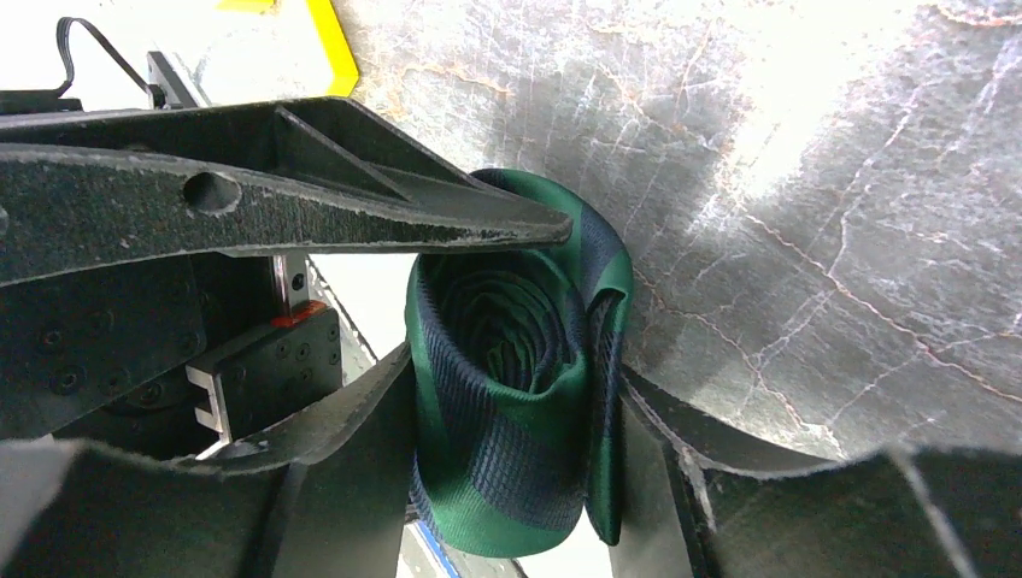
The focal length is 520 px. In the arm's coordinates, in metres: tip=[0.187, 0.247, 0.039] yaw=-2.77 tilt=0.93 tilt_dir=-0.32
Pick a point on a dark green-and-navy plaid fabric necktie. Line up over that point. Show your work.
Dark green-and-navy plaid fabric necktie: pixel (516, 313)
Going straight down, the gripper lands at: (577, 317)
Gap right in the picture ≈ 0.010 m (measured parallel to the ground, though from here the point appears left of the landing spot)
Gap up in the picture ≈ 0.015 m
Picture right, in the arm's axes = (cos(yaw), sin(yaw)) = (cos(-2.77), sin(-2.77)) = (-0.932, -0.363)
Picture up, in the arm's axes = (-sin(yaw), cos(yaw)) = (0.363, -0.932)
Move = gap right × picture right + gap up × picture up = 0.010 × (-0.932, -0.363) + 0.015 × (0.363, -0.932) = (-0.004, -0.018) m
Target = tip + move = (0.187, 0.247) + (-0.004, -0.018) = (0.183, 0.229) m
Distance to move = √((-0.004)² + (-0.018)²) = 0.018 m
Lined up already (within 0.02 m)? 0.018 < 0.02, so yes
